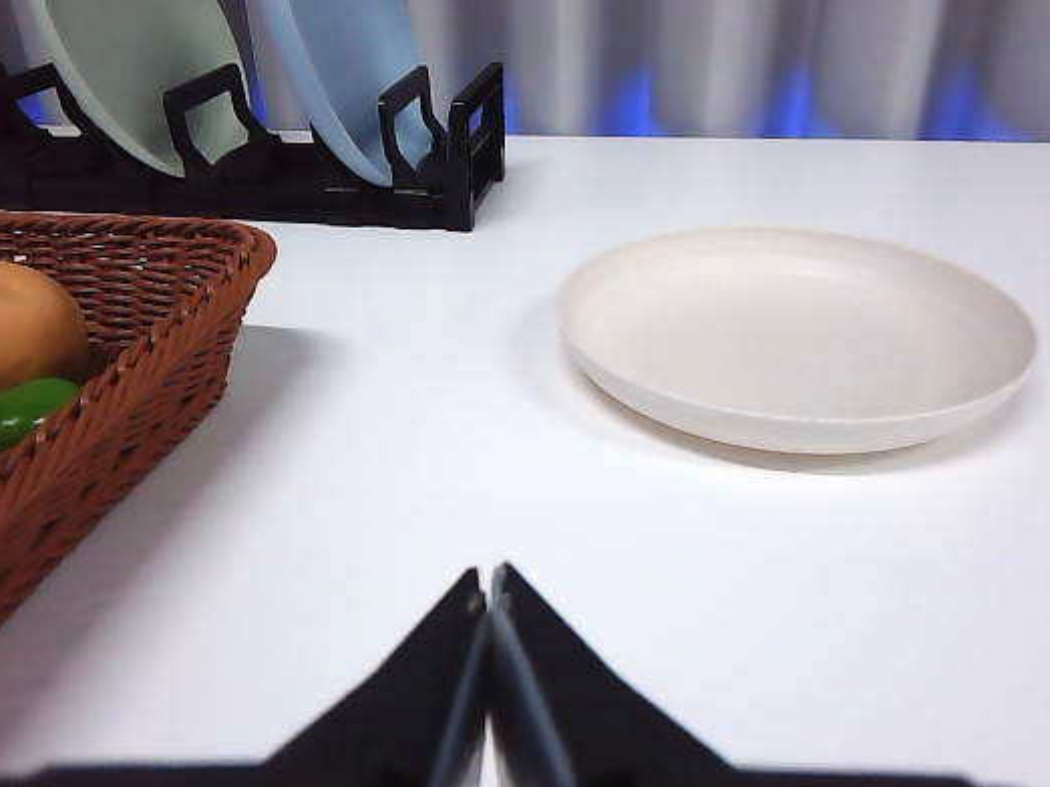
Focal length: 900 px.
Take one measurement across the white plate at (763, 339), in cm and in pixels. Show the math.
Actual size ~ 18.8 cm
Edge pixels: (564, 329), (1034, 353)
Size in pixels = sqrt((1034 - 564)**2 + (353 - 329)**2) = 471 px
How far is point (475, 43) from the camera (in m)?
0.763
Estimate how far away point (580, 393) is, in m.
0.401
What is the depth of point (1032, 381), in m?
0.397
